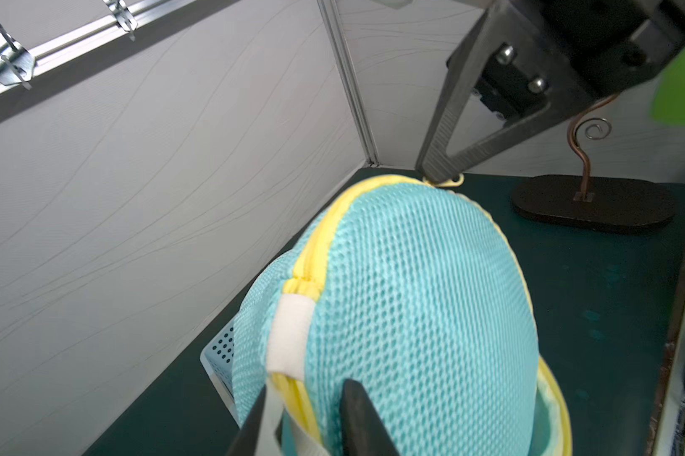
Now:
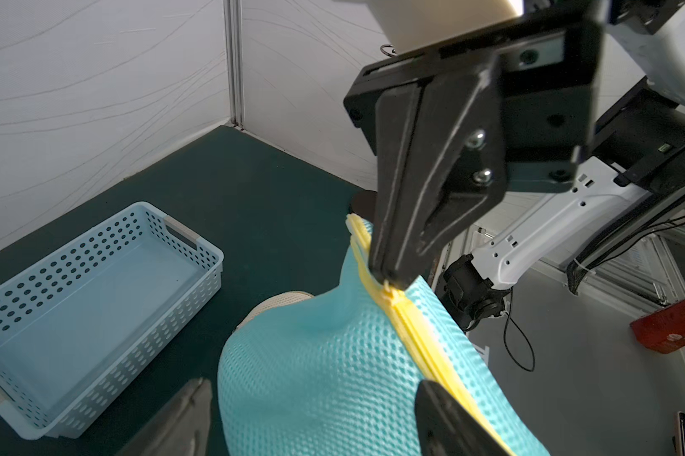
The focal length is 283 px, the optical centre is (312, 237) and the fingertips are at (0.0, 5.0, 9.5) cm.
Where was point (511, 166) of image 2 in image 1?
[588, 70]
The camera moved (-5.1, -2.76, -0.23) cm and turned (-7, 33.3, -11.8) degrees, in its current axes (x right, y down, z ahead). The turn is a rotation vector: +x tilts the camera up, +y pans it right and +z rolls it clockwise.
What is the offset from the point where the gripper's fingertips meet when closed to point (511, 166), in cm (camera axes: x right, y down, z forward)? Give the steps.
Same point in image 1: (588, 70)
Lens distortion: small
With the camera's turn undone = (588, 70) rotated by (7, -33.3, 11.8) degrees = (396, 112)
Parallax in x = 396 - 511 = -115 px
Pixels from centre = 396 - 312 = 84 px
Depth = (focal length × move right - pixels from centre × move ahead) / parallax = (283 × (-5.1) - 84 × (-0.23)) / (-115) = (-1443.3 - (-19.32)) / (-115) = -1423.98 / (-115) = 12.4 cm
Right of the camera ≈ 8.7 cm
Down from the camera ≈ -2.9 cm
From the fingertips = (right, down, depth) - fingertips = (8.7, -2.9, 12.4) - (0.0, 5.0, 9.5) = (8.7, -7.9, 2.9) cm
Between the fingers? no
